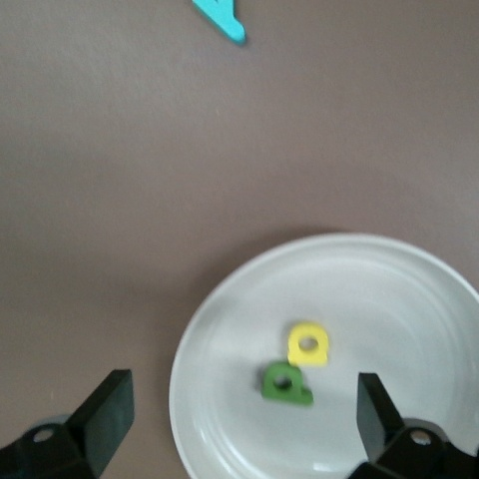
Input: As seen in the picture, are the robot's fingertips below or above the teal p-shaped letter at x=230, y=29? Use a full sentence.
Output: In the picture, the robot's fingertips are below the teal p-shaped letter at x=230, y=29.
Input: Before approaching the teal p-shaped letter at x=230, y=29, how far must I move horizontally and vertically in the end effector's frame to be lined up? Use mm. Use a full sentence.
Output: To line the gripper up with the teal p-shaped letter at x=230, y=29 in its own frame, it should move 12 millimeters left and 168 millimeters up.
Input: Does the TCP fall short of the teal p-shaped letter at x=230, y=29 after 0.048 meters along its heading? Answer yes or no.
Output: Yes.
